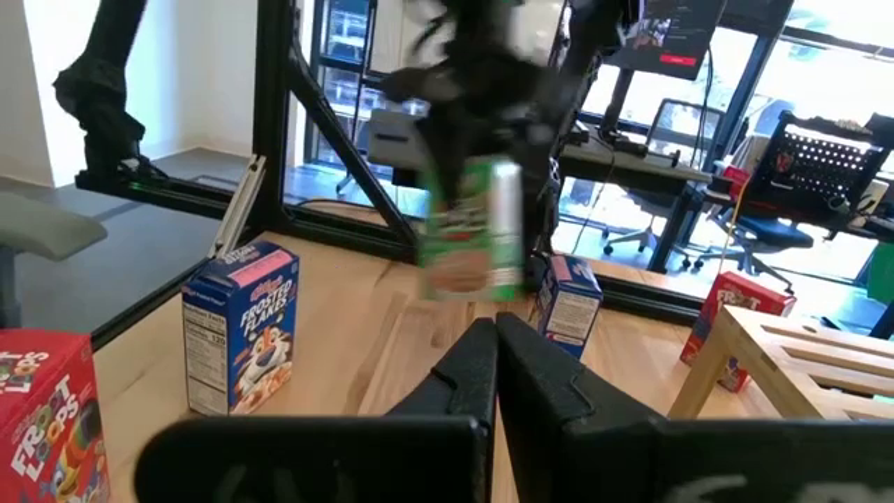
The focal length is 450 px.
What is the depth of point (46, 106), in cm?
235.9
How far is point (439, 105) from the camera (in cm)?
34.2
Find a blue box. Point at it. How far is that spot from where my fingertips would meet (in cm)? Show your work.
Where the fingertips would meet: at (498, 328), depth ≈ 10.9 cm
Blue box: at (240, 292), depth ≈ 29.7 cm
Forward = object depth - fingertip depth = 29.7 - 10.9 = 18.8 cm
Right of the fingertips ≈ -15.2 cm
Down from the fingertips ≈ 0.9 cm
Straight-line distance = sqrt(forward^2 + right^2 + down^2) = sqrt(18.8^2 + (-15.2)^2 + 0.9^2) = 24.2 cm
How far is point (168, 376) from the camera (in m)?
0.371
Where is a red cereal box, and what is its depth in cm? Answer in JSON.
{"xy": [50, 425], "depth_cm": 20.9}
